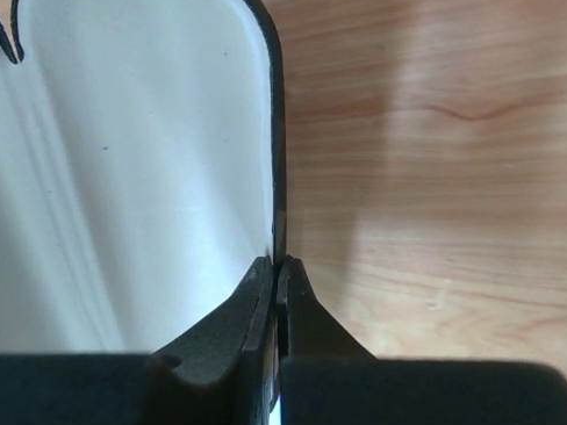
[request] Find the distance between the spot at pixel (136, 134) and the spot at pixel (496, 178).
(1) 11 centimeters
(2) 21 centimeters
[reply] (1)
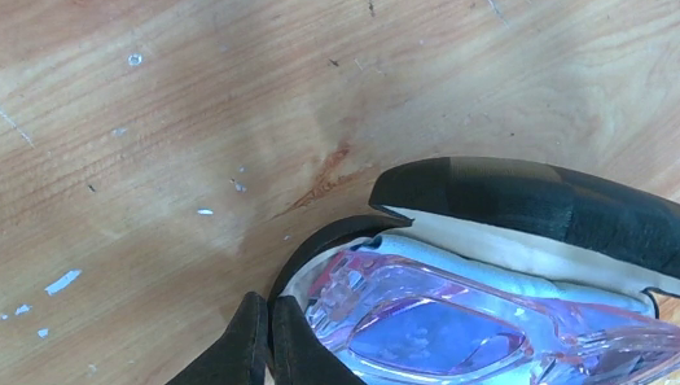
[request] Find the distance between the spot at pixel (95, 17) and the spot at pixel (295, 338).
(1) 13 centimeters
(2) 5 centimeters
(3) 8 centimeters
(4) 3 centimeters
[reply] (3)
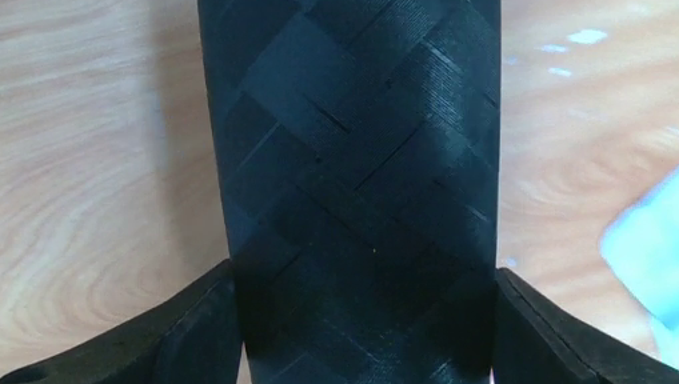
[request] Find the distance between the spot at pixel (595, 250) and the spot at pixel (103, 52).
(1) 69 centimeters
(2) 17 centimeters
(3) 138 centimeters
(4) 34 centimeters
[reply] (2)
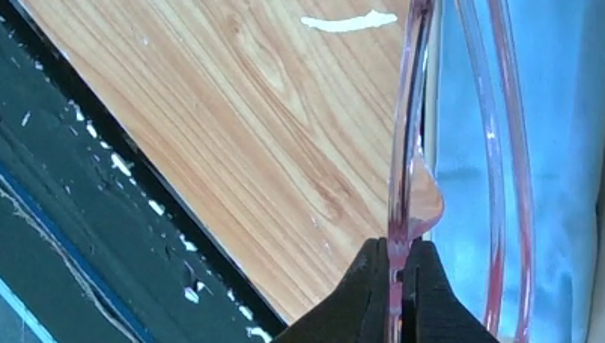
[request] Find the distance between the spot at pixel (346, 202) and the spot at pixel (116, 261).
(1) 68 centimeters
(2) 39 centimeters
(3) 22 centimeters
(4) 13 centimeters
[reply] (4)
